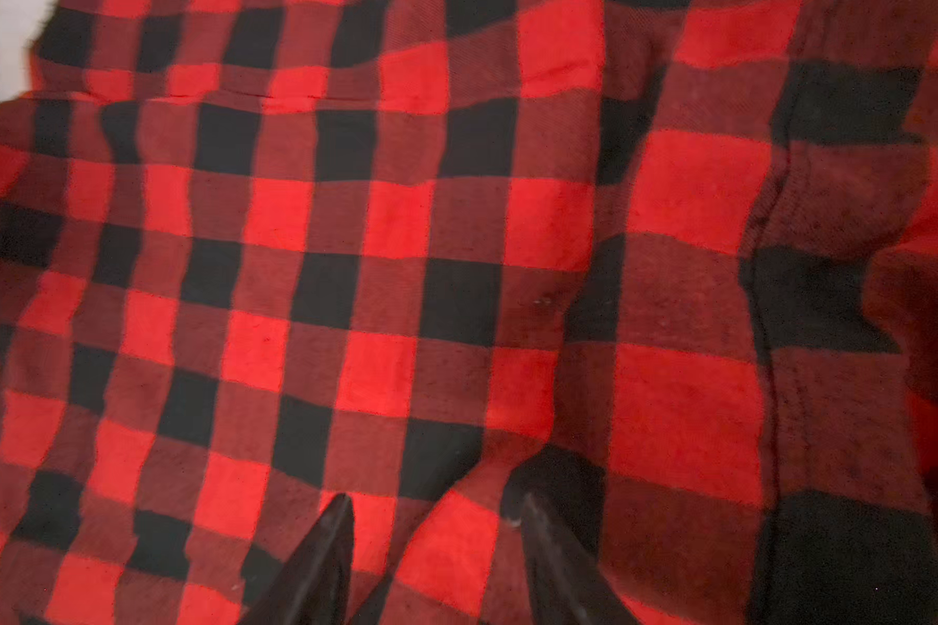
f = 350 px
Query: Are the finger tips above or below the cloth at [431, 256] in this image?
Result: below
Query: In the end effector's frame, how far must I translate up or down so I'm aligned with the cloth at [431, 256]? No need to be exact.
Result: up 3 cm
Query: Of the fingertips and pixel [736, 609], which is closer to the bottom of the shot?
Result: pixel [736, 609]
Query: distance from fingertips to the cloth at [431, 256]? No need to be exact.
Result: around 12 cm
